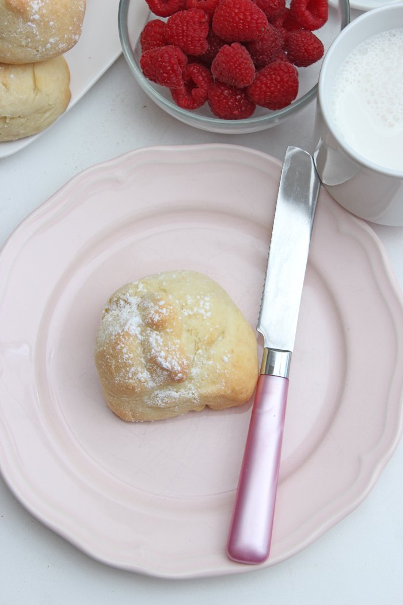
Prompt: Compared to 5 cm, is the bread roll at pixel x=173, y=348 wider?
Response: Yes

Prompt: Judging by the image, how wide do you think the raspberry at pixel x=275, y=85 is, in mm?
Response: 23 mm

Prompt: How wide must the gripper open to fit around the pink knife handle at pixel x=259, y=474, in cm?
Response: 1.8 cm

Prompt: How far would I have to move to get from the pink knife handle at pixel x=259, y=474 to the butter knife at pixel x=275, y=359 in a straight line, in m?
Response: 0.061 m

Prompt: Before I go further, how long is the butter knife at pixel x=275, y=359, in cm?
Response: 21.3 cm

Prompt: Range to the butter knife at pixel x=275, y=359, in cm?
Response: 48.6 cm

